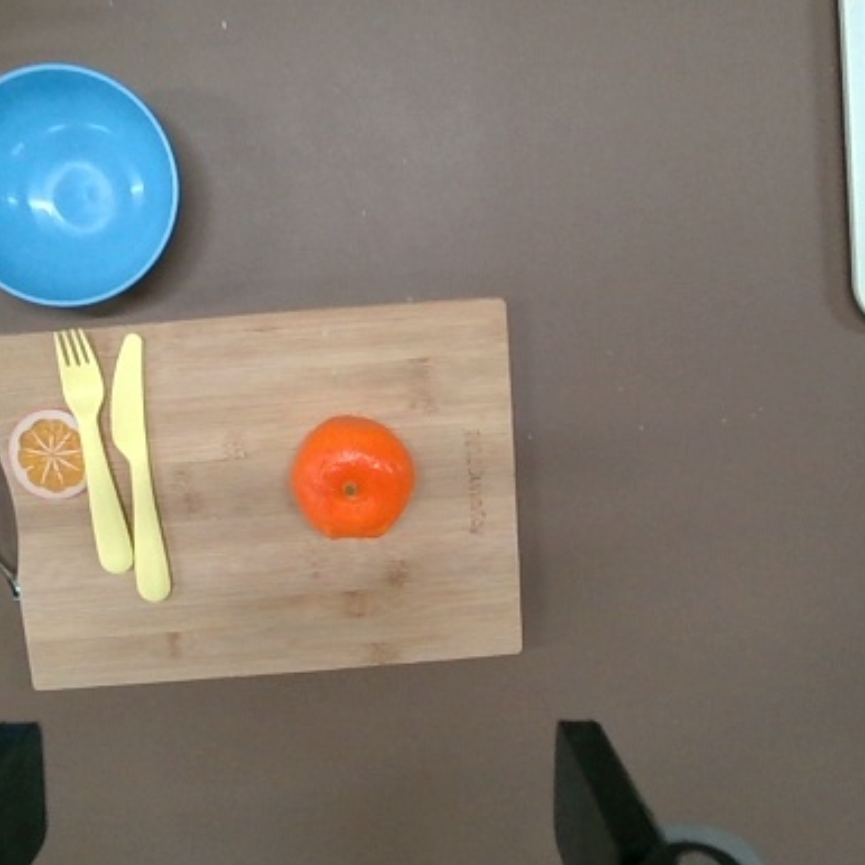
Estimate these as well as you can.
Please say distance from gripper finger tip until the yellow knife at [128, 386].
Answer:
41.0 cm, roughly.
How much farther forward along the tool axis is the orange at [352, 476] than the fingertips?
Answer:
33.7 cm ahead.
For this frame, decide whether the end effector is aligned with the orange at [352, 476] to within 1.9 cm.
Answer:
Yes.
